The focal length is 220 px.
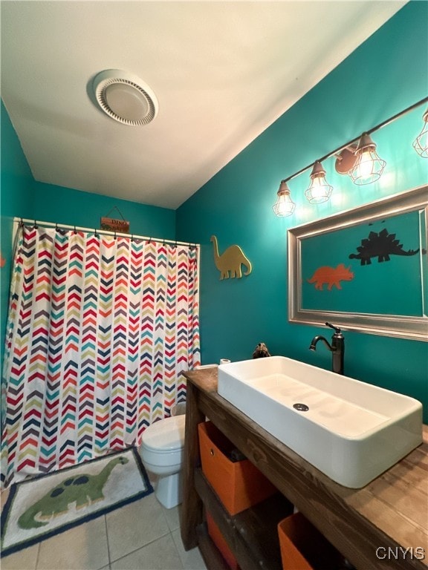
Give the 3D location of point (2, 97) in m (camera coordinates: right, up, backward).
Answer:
(-1.20, 1.07, -1.25)

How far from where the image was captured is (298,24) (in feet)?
3.02

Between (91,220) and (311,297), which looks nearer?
(311,297)

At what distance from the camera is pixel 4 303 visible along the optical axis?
4.74 feet

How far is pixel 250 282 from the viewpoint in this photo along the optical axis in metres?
1.59

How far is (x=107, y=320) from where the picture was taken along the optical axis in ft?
6.03

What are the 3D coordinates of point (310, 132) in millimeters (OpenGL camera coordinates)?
(525, 834, -1197)

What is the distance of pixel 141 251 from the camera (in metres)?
1.98

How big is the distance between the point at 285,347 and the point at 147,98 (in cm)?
162

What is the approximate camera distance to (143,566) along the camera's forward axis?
106 cm

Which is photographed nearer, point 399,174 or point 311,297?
point 399,174

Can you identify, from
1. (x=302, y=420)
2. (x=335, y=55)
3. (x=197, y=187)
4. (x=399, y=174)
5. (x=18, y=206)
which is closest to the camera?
(x=302, y=420)

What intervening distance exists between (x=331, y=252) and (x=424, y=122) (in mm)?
541

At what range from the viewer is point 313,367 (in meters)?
1.00

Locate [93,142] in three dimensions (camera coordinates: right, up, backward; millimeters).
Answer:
(-894, 1061, -1635)

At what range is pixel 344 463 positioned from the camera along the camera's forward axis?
0.49 metres

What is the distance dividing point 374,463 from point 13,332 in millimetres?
2037

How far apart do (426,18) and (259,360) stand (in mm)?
1496

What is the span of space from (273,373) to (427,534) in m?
0.77

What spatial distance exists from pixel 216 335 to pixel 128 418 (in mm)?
1033

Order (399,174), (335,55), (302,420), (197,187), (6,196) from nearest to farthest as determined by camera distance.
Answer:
1. (302,420)
2. (399,174)
3. (335,55)
4. (6,196)
5. (197,187)

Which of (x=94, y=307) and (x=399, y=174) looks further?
(x=94, y=307)

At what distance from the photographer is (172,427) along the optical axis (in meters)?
1.50
